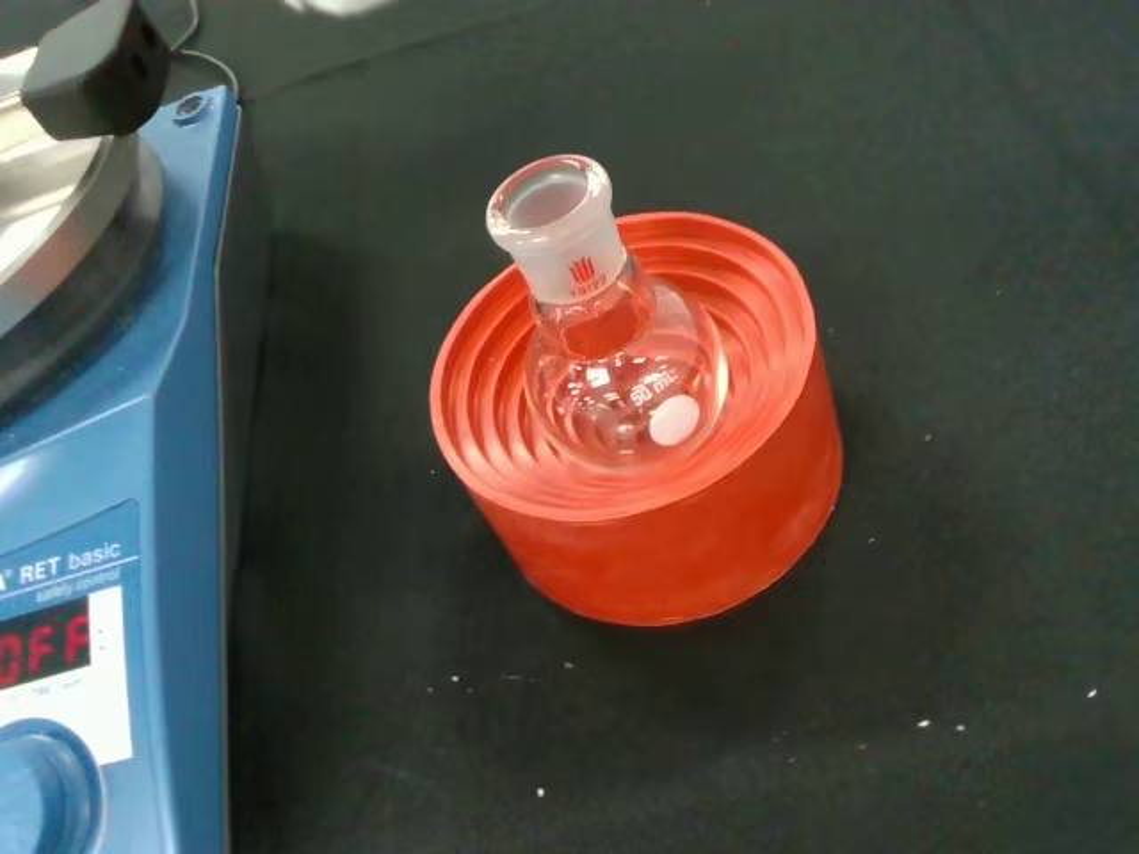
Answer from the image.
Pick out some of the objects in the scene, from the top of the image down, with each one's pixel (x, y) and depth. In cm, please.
- blue hotplate stirrer: [134, 242]; 30.6 cm
- clear glass flask: [623, 369]; 24.0 cm
- red flask stand: [698, 536]; 23.5 cm

